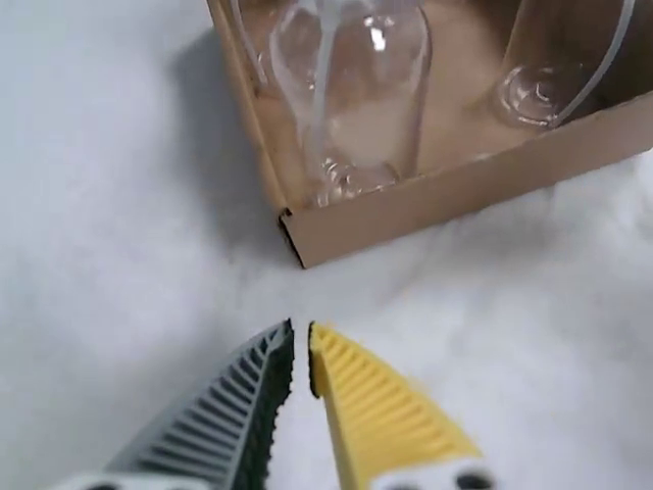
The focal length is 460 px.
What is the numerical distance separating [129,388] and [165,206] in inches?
3.50

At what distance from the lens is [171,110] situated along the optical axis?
10.26 inches

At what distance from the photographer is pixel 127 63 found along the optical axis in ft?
0.918

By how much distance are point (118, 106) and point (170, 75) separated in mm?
35

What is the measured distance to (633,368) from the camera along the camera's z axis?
0.186 m

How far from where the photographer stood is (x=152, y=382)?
0.671ft

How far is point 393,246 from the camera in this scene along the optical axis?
0.716ft

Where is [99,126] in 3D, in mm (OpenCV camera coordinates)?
(-129, -68, 261)

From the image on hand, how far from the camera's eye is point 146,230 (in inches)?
9.13

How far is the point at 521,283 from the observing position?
20.4 centimetres

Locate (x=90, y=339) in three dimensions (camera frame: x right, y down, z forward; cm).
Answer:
(-11.1, 4.3, 21.4)

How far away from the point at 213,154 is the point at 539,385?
190 mm

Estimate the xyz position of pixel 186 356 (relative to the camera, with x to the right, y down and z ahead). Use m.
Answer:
(-0.064, 0.050, 0.207)

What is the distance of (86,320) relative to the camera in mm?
218

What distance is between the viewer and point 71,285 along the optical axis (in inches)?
8.88

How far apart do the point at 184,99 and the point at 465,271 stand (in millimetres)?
181

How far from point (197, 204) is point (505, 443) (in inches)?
6.96

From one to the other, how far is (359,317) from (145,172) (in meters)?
0.138
